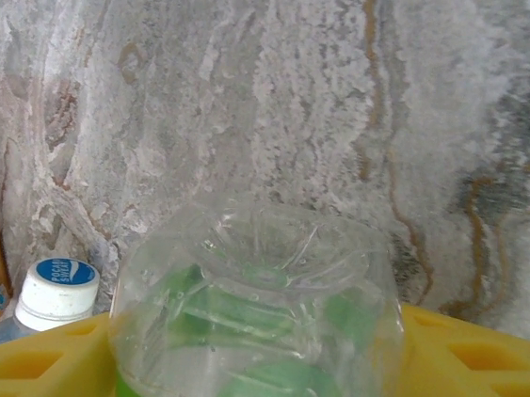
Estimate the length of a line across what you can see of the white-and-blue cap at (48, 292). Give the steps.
Real size ≈ 3.0 cm
Edge pixels: (23, 286), (94, 305)
Size in pixels = √((94 − 23)² + (305 − 286)²) = 73 px
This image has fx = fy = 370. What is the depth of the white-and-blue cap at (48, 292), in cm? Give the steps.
Depth = focal length × real size / size in pixels = 370 × 3.0 / 73 = 15.2 cm
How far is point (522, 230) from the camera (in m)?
0.083
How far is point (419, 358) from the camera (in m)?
0.068
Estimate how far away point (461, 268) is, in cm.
9.2
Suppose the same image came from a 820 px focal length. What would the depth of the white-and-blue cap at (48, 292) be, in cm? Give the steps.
Depth = focal length × real size / size in pixels = 820 × 3.0 / 73 = 33.7 cm
